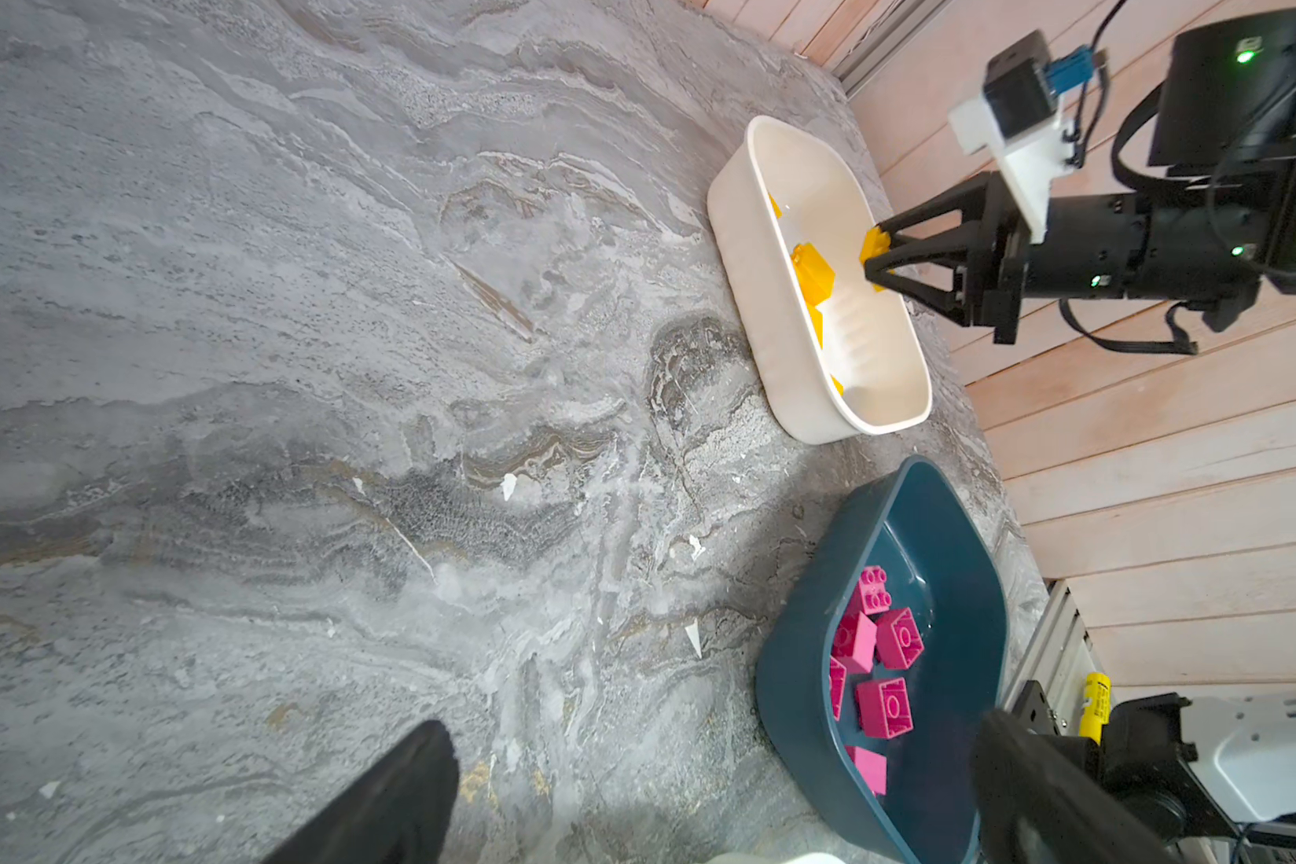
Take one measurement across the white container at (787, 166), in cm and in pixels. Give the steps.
Actual size ≈ 23.8 cm
Edge pixels: (755, 117), (865, 433)
Size in the image = √((865 - 755)² + (433 - 117)²) = 335 px
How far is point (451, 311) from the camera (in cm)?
26.7
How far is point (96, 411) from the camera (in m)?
0.177
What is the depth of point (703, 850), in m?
0.272
